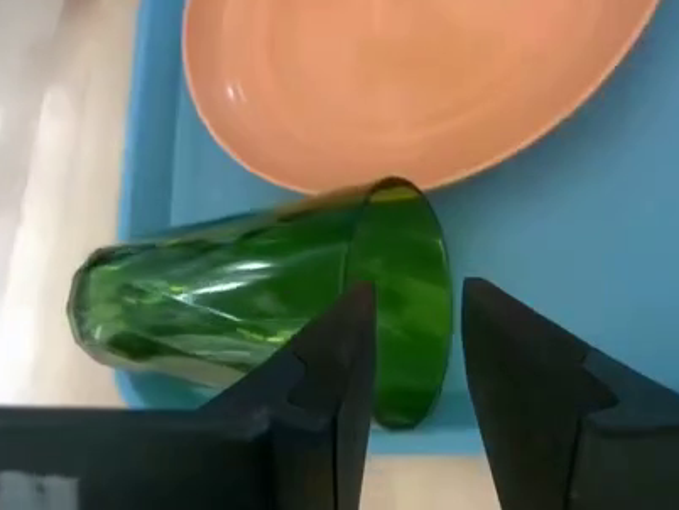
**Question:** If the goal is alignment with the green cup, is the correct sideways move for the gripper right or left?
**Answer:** Left.

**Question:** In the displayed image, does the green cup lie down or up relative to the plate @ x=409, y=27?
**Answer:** Down.

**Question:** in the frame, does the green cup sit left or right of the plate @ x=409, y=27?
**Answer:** Left.

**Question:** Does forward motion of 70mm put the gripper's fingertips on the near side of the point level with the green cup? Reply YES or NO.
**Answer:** YES.

